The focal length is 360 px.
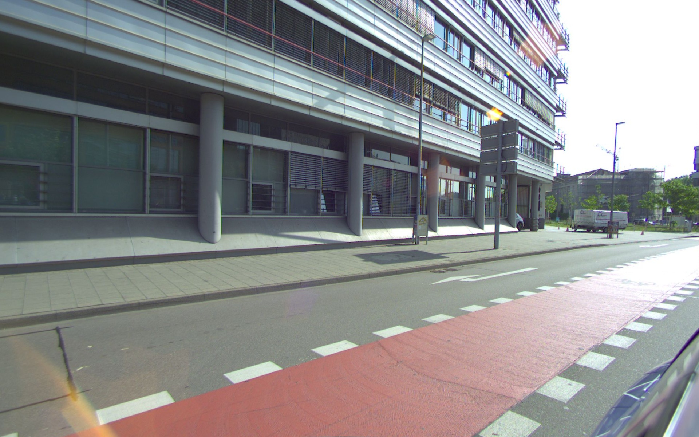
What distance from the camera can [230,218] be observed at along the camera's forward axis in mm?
10861

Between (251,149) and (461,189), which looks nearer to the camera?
(251,149)

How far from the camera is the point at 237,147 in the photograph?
450 inches

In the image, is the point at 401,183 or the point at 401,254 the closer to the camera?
the point at 401,254

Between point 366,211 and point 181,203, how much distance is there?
7946 millimetres

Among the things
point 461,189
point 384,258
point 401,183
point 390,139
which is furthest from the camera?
point 461,189

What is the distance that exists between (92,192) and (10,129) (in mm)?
1886

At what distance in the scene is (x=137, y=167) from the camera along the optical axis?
31.0ft

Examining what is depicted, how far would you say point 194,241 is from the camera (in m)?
9.54

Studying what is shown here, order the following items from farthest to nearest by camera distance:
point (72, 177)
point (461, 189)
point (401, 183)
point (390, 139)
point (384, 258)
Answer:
point (461, 189), point (401, 183), point (390, 139), point (384, 258), point (72, 177)

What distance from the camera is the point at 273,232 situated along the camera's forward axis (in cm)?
1151

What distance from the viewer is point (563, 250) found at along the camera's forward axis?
51.9 ft

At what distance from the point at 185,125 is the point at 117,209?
8.92 ft

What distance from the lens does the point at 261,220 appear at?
11.6 m

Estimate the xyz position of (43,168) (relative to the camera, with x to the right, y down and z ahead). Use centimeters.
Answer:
(-660, -97, 792)

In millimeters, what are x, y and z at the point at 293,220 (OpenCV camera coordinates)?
(-1764, 187, 12498)

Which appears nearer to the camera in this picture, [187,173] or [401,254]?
[187,173]

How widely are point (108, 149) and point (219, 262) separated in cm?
384

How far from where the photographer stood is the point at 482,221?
22776 millimetres

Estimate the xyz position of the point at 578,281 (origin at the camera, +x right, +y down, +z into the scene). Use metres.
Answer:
(5.55, 1.53, 8.59)

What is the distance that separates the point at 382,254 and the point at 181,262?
6.08m

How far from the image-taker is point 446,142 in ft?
58.7

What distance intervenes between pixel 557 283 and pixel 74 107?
38.1 ft
